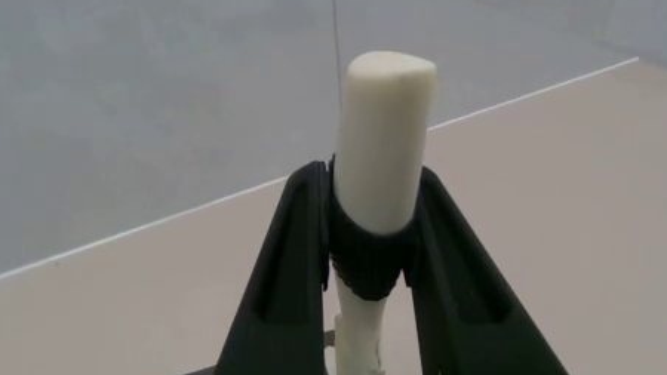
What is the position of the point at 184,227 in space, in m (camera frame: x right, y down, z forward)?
(-0.158, 0.043, 0.509)

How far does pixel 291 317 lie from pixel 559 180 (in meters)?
0.513

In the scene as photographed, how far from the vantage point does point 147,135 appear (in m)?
0.468

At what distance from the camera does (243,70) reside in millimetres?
479

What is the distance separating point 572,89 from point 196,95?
0.499 meters

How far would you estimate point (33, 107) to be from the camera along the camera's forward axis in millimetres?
408

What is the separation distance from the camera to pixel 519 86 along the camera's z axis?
26.18 inches

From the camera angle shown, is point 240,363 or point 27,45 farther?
point 27,45

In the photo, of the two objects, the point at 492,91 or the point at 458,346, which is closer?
the point at 458,346

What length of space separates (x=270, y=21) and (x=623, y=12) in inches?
20.68

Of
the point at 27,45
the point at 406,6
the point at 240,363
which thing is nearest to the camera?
the point at 240,363

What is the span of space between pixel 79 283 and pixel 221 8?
0.290 metres

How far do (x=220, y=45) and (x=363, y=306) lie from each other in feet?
1.290

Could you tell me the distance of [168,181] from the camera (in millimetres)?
503

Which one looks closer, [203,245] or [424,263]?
[424,263]

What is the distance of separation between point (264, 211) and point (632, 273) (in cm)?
35.3

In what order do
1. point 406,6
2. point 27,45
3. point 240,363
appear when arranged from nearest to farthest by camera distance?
1. point 240,363
2. point 27,45
3. point 406,6

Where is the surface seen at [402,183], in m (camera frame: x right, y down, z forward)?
(0.013, -0.001, 0.091)

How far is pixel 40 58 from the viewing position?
393 mm

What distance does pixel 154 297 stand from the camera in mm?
438

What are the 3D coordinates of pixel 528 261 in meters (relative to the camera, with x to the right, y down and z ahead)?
(0.176, 0.068, 0.437)

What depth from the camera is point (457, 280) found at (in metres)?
0.085

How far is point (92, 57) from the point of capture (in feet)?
1.346
